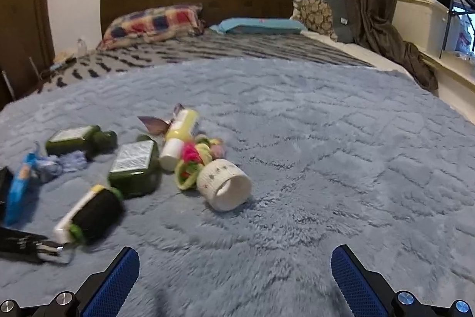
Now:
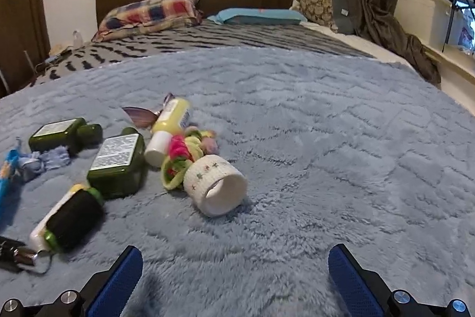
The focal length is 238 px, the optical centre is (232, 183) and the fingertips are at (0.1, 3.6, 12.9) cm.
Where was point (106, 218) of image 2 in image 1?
[125, 214]
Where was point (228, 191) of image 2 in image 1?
[235, 190]
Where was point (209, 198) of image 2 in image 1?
[219, 196]
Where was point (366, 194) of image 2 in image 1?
[356, 193]
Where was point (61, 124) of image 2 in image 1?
[77, 131]
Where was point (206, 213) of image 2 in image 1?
[216, 208]
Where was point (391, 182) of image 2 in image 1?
[380, 183]
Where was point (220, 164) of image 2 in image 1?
[229, 166]
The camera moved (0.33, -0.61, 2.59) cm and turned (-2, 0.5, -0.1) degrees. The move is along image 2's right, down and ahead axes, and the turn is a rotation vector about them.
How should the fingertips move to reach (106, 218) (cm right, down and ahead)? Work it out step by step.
Match in image 1: (125, 214)
Lens distortion: too large to triangulate
Estimated depth ~ 15.5 cm
Right of the camera ~ -9.3 cm
Down from the camera ~ 2.6 cm
Offset = (right, down, depth) - fingertips = (-9.3, 2.6, 15.5) - (0.1, 3.6, 12.9) = (-9.4, -1.0, 2.6) cm
Between the fingers? no
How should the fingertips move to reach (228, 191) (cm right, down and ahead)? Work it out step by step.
Match in image 1: (235, 190)
Lens distortion: small
Corrected for the turn = (235, 190) rotated by (2, -0.5, 0.1) degrees = (233, 182)
Parallax in y = 182 - 191 = -9 px, too small to triangulate
Estimated depth ~ 14.2 cm
Right of the camera = (x - centre x) * depth / focal length = (228 - 232) * 14.2 / 238 = -0.2 cm
Down from the camera = (y - centre y) * depth / focal length = (191 - 183) * 14.2 / 238 = 0.5 cm
Offset = (right, down, depth) - fingertips = (-0.2, 0.5, 14.2) - (0.1, 3.6, 12.9) = (-0.3, -3.1, 1.3) cm
Between the fingers? no
